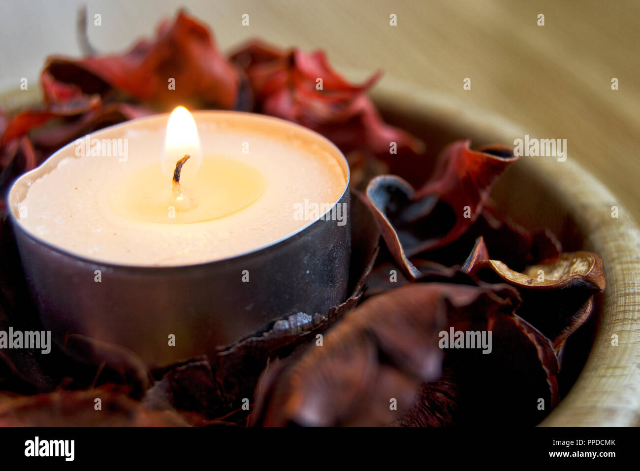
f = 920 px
Prompt: I'd like to know the distance between the red dried petal at (153,70) and the lit candle at (185,231). Use cm. Use a full sentence.
Response: The Euclidean distance from the red dried petal at (153,70) to the lit candle at (185,231) measures 4.8 centimetres.

Prompt: Let me know the depth of the candle flame at (181,144). Use cm. Use a full sentence.
Response: Seen from the camera, the candle flame at (181,144) lies at a depth of 11.3 centimetres.

Prompt: What depth would a depth sensor at the camera report for the dark metal cup at (183,289) in cm? Use a full sentence.
Response: In camera coordinates, the dark metal cup at (183,289) has a depth of 9.6 centimetres.

Prompt: Which one is more distant from the lens: the red dried petal at (153,70) or the tea light candle at (208,200)? Use a full sentence.
Response: Of the red dried petal at (153,70) and the tea light candle at (208,200), the one farther from the camera is the red dried petal.

Prompt: Between the point at (87,277) and the point at (134,158), which is at greater depth? Use a full sentence.
Response: Comparing the point at (87,277) with the point at (134,158), the object at greater depth is the point at (134,158).

Prompt: Could you check if the dried leaf at (368,358) is closer to the camera than 4.8 centimetres? Return a boolean.
Response: False

